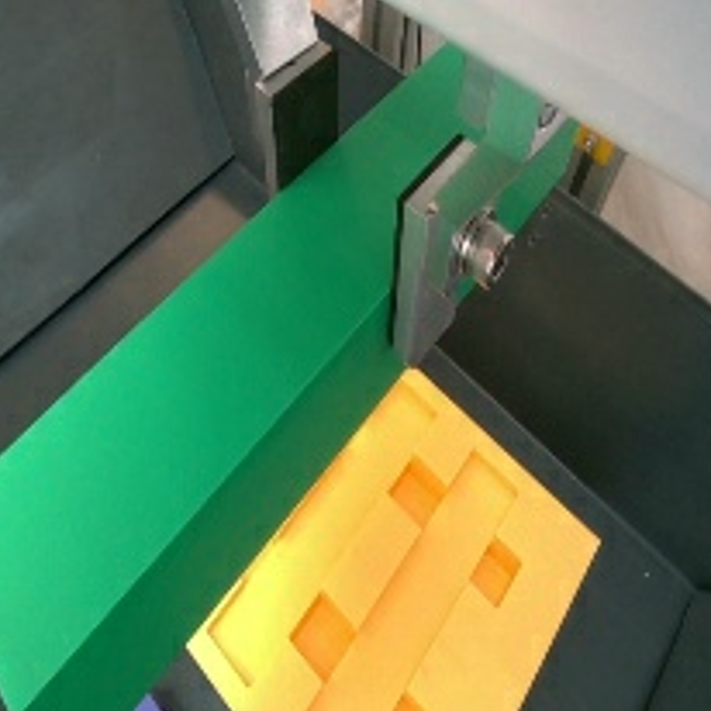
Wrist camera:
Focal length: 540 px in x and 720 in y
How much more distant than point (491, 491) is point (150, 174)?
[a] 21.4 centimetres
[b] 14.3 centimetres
[b]
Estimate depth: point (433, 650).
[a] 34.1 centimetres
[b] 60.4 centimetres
[a]
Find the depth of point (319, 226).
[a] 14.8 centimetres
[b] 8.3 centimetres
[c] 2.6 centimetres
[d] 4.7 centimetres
[a]
